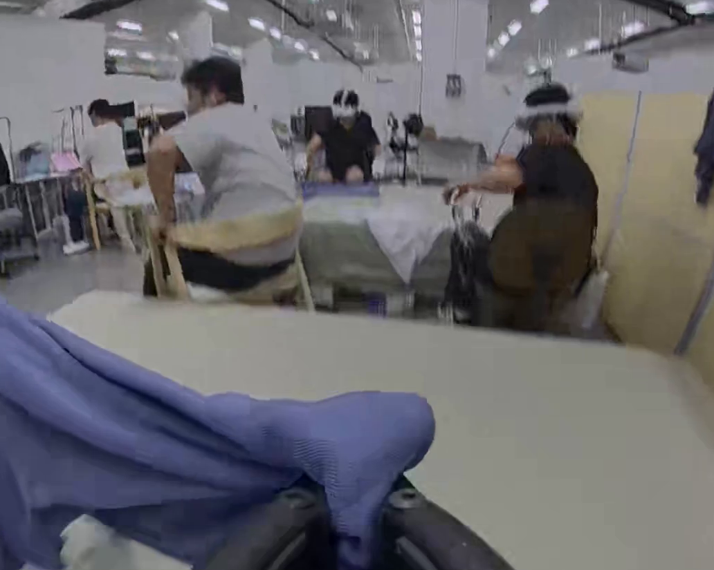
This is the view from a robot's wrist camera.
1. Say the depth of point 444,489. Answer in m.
0.566 metres.
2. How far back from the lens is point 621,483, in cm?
53.6 centimetres.
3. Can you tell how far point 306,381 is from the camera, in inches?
32.4 inches.
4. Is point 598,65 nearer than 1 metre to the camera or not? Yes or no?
No.
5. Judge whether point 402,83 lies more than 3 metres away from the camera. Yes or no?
Yes.
